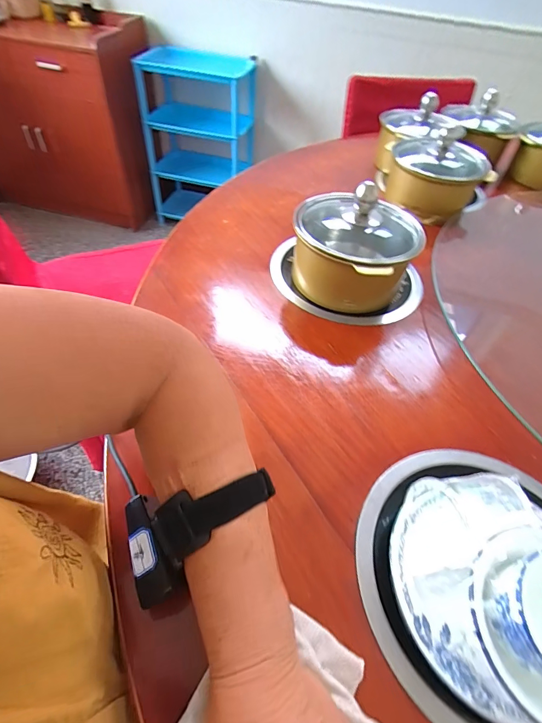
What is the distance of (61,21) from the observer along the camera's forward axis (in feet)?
4.460

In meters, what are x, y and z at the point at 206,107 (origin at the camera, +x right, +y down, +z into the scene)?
(-0.294, -1.150, 1.709)

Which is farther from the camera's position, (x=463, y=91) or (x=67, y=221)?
(x=67, y=221)

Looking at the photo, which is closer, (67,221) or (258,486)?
(258,486)

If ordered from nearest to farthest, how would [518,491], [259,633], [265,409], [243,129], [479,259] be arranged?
[259,633] < [518,491] < [265,409] < [479,259] < [243,129]

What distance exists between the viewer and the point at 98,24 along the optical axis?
150.3cm

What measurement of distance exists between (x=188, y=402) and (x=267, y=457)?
0.135m

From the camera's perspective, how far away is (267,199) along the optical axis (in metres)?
0.692

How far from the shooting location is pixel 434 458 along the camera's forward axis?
36.0 cm

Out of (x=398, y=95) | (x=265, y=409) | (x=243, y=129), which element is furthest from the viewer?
(x=243, y=129)

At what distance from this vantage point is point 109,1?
4.326 feet

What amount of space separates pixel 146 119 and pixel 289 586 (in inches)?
72.03

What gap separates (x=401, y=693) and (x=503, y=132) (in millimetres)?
993

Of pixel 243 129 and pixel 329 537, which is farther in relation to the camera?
pixel 243 129

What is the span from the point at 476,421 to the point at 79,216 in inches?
82.96

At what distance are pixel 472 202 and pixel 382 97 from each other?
54.6cm

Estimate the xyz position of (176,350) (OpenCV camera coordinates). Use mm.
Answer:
(-63, -8, 253)

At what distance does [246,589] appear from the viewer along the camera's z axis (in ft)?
0.732

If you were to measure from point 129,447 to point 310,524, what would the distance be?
0.180 metres

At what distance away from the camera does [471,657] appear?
0.851 feet

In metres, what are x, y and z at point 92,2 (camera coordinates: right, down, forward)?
(-0.672, -1.354, 1.423)

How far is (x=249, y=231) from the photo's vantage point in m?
0.619

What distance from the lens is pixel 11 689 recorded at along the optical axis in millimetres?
174
